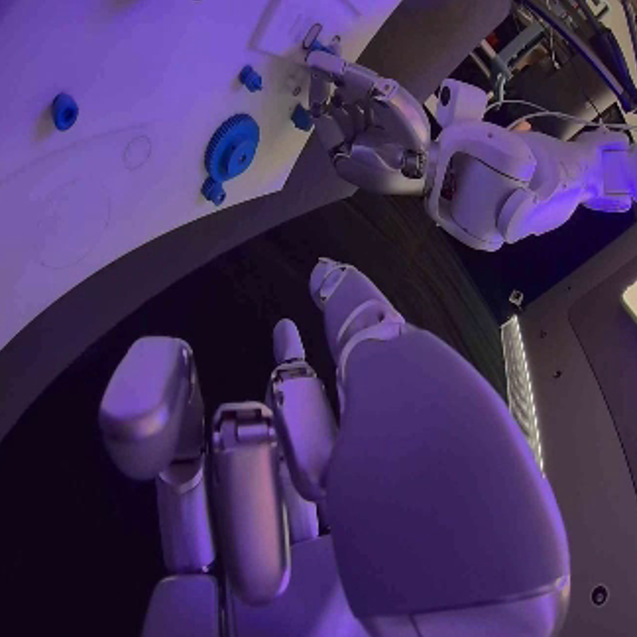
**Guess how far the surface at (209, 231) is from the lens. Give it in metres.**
~0.365 metres

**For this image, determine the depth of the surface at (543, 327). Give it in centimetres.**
~205.5 centimetres

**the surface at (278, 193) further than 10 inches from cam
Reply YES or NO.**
YES

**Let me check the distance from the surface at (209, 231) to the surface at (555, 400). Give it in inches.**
~89.5 inches

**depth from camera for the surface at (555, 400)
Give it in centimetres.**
~143.8 centimetres

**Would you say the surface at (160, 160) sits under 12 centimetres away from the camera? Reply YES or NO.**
NO

